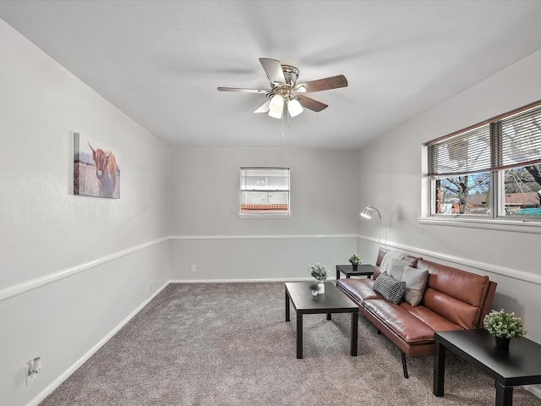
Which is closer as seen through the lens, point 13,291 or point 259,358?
point 13,291

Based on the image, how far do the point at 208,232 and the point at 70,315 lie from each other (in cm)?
287

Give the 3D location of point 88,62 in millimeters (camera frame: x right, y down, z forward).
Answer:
(-1401, -1082, 2143)

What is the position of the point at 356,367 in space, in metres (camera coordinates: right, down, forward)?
(0.73, 1.40, 2.37)

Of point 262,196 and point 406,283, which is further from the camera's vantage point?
point 262,196

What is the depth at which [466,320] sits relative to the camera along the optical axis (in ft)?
7.30

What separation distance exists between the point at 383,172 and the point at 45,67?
4.11 meters

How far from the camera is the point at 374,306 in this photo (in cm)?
275

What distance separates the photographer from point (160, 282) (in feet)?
14.9

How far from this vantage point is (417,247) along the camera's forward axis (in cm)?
341

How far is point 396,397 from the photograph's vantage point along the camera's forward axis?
2.00 m

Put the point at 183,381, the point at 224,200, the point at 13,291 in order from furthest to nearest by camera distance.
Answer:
the point at 224,200 > the point at 183,381 > the point at 13,291

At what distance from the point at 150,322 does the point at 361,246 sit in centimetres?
364

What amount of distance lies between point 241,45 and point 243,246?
3.73 metres

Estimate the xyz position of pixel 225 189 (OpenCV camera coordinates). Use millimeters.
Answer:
(-832, -241, 5125)

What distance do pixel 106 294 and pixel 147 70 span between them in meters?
2.23

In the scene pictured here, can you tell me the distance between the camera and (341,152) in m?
5.31

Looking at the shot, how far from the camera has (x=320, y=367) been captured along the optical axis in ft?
7.79

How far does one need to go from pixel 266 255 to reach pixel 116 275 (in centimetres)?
264

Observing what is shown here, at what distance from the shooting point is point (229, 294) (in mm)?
4355

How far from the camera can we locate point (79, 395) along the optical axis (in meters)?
2.04

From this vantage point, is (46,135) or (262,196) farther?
(262,196)

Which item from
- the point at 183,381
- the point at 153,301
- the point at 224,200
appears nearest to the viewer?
the point at 183,381
